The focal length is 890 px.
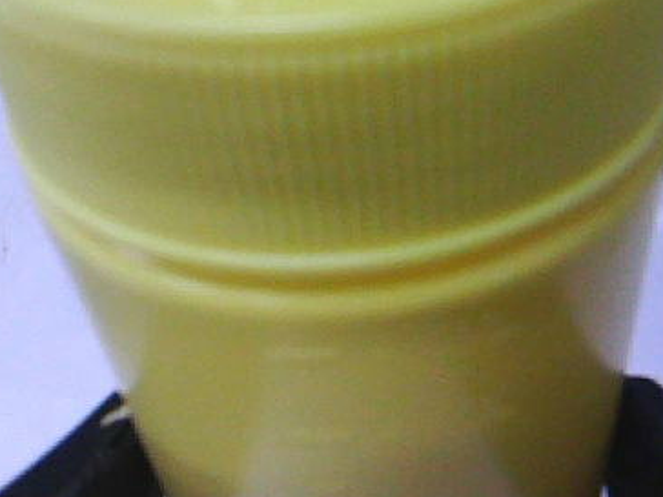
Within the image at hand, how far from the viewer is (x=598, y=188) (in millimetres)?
80

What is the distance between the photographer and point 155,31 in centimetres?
5.9

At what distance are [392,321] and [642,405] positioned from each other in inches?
1.82

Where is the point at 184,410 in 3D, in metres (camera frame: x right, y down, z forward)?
(-0.013, 0.015, 0.084)

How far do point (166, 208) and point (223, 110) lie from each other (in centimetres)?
1.1

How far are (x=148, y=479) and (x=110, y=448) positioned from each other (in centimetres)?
1.1

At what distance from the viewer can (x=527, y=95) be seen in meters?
0.065

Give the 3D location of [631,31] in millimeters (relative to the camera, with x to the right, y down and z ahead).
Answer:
(24, -18, 71)

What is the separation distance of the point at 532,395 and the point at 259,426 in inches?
1.01

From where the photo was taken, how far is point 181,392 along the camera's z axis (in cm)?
8.2

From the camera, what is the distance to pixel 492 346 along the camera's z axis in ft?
0.255

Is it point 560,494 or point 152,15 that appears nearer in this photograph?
point 152,15

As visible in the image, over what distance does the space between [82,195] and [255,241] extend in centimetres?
1.5

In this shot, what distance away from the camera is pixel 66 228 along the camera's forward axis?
7.7cm

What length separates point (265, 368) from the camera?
75 millimetres

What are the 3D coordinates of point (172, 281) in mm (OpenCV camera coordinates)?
(-13, 3, 73)

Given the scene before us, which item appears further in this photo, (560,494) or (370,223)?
(560,494)

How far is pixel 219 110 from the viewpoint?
0.199 ft

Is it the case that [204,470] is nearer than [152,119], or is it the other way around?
[152,119]

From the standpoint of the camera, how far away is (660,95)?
84 mm

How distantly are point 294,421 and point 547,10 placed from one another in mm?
40
